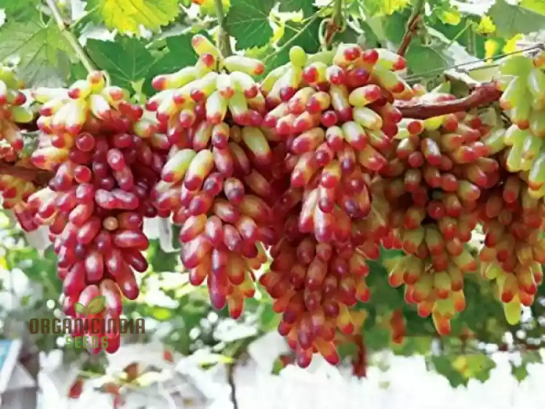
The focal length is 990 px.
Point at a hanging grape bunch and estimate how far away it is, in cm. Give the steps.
Pixel: (328, 185)
Endpoints: (306, 364), (345, 44)
Span in pixels = sqrt((345 - 306)^2 + (364 - 44)^2) = 322 px
Physical span: about 31.9 cm
Distance from the camera = focal length * physical span / span in pixels = 990 * 31.9 / 322 = 98.1 cm
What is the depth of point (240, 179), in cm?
98.8
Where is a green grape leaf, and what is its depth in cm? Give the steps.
Pixel: (436, 55)
Endpoints: (406, 58), (476, 57)
Span in pixels = sqrt((476 - 406)^2 + (58 - 57)^2) = 70 px
Physical span: about 10.5 cm
Distance from the camera = focal length * physical span / span in pixels = 990 * 10.5 / 70 = 148.5 cm
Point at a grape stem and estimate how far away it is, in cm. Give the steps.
Pixel: (451, 105)
Endpoints: (401, 112), (500, 93)
Span in pixels = sqrt((500 - 401)^2 + (112 - 93)^2) = 101 px
Physical span: about 10.6 cm
Distance from the camera = focal length * physical span / span in pixels = 990 * 10.6 / 101 = 103.9 cm
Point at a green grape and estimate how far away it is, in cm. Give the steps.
Pixel: (514, 93)
Endpoints: (503, 108), (525, 76)
Span in pixels = sqrt((525 - 503)^2 + (108 - 76)^2) = 39 px
Physical span: about 3.8 cm
Distance from the camera = focal length * physical span / span in pixels = 990 * 3.8 / 39 = 96.5 cm
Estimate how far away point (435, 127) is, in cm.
105.9
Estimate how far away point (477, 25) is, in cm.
166.8
